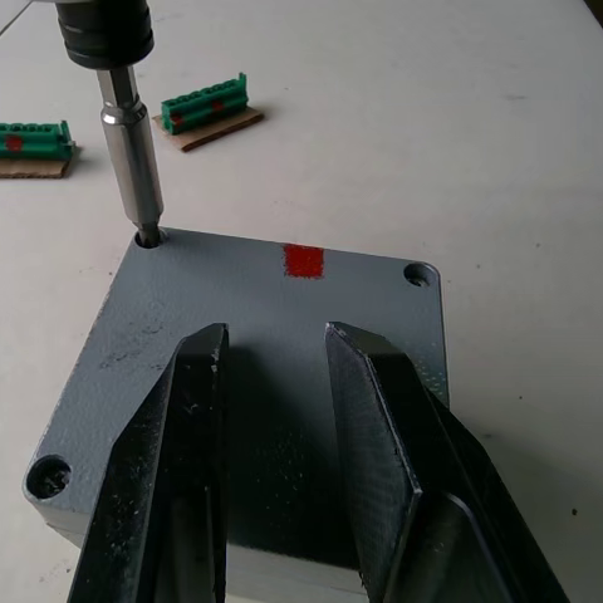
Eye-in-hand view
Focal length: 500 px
> Tell me the width of the green terminal block @ (x=200, y=107) in the real world. I need it in millimetres.
15 millimeters
> How much distance separates the camera from the green terminal block @ (x=200, y=107)? I need it in millimetres.
239 millimeters
